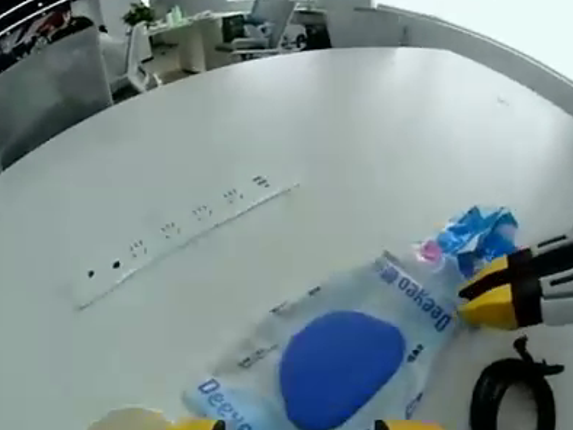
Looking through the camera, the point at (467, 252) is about 0.250 meters away.
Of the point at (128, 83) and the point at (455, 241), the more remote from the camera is the point at (128, 83).
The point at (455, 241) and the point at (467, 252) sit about 0.021 meters from each other.
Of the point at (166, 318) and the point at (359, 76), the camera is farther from the point at (359, 76).
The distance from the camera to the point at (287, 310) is 0.252 meters.
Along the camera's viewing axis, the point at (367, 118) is 0.502 meters out.
